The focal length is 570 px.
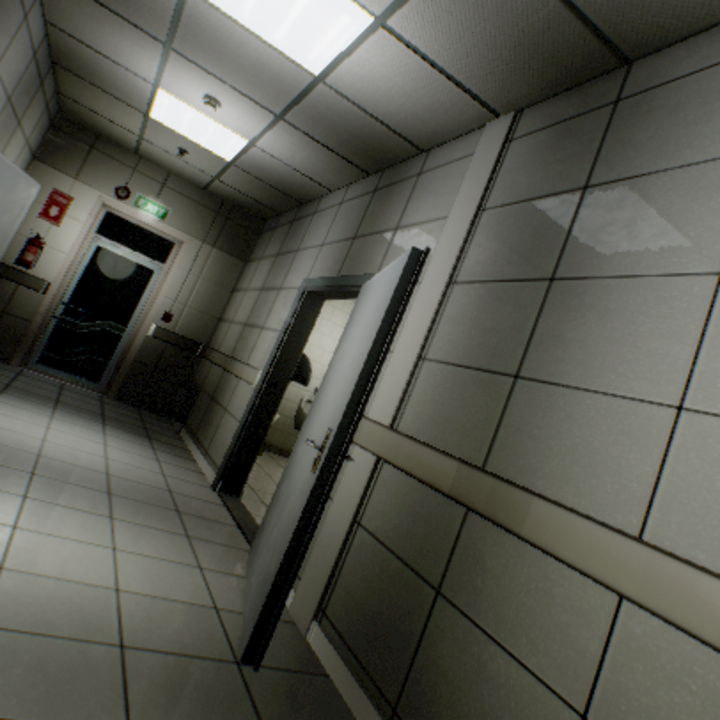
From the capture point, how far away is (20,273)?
305 inches

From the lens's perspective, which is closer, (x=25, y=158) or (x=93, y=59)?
(x=93, y=59)

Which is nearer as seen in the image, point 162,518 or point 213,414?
point 162,518

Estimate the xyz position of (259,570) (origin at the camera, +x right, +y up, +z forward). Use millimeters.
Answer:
(-519, -1108, 3178)

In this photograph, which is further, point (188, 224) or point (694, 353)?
point (188, 224)

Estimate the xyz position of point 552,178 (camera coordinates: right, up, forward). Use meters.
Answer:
(1.02, 0.96, 2.84)

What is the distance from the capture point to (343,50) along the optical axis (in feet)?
11.7

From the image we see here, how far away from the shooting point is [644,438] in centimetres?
186

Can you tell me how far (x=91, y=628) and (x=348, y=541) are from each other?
4.14ft

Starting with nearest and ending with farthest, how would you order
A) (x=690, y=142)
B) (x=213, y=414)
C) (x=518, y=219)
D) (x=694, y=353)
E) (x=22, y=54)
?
(x=694, y=353) < (x=690, y=142) < (x=518, y=219) < (x=22, y=54) < (x=213, y=414)

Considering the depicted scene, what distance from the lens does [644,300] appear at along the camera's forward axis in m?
2.05

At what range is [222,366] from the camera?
7175mm

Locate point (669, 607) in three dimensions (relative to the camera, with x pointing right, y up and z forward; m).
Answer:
(0.86, -0.68, 1.56)

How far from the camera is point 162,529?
3.96 meters

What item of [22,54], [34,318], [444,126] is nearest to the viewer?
[444,126]

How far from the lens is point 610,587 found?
5.69ft

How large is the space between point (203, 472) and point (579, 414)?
472 cm

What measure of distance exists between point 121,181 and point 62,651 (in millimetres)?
7229

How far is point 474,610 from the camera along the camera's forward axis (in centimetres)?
224

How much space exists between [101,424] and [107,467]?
1704 millimetres

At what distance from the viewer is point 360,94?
399 centimetres

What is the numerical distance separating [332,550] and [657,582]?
6.47 ft

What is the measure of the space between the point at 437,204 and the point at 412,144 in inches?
32.9
